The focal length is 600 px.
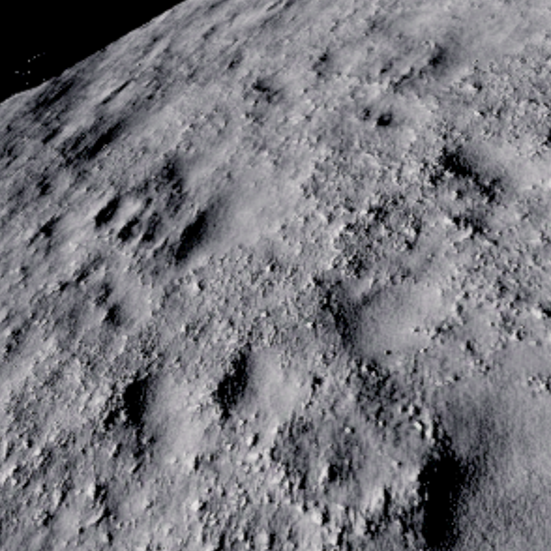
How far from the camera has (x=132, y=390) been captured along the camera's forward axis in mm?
6032

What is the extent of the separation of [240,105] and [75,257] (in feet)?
11.8

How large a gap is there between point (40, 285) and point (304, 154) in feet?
13.0

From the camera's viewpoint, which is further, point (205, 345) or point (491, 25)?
point (491, 25)

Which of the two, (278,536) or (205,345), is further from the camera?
(205,345)

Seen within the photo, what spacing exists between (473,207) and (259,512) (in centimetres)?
343

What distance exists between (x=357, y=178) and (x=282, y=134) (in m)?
1.74

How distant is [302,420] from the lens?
521 cm

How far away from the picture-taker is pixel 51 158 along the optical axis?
424 inches

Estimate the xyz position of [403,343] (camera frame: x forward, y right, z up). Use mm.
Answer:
(5388, 1007, -513)

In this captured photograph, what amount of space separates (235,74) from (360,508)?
782cm

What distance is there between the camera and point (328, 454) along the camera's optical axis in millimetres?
4944

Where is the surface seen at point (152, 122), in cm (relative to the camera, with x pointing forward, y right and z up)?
(1020, -219, 273)

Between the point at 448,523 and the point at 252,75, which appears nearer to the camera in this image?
the point at 448,523

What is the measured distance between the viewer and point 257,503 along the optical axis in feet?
16.0

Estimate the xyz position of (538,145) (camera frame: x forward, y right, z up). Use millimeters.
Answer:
(6451, 2589, 1367)

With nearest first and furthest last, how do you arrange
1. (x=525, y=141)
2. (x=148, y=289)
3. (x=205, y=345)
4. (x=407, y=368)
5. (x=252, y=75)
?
(x=407, y=368)
(x=205, y=345)
(x=525, y=141)
(x=148, y=289)
(x=252, y=75)

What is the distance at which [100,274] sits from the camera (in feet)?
24.8

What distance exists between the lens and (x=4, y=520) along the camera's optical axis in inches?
216

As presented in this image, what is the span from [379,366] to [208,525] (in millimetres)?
1823

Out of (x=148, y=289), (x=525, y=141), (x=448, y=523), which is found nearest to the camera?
(x=448, y=523)

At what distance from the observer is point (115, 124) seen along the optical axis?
10762 millimetres

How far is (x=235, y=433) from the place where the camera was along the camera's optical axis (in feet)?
17.5
